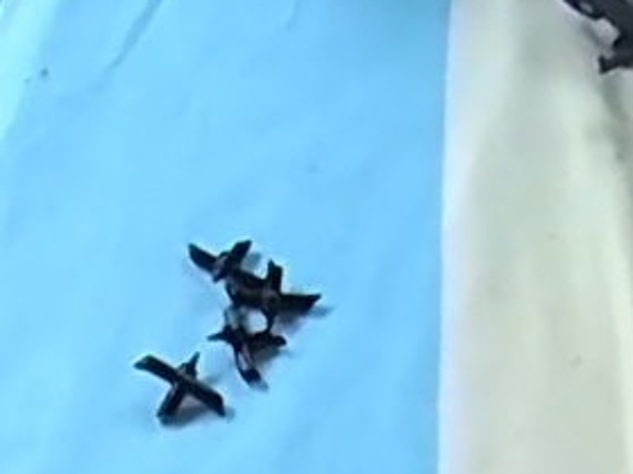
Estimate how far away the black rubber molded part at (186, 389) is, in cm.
39.1
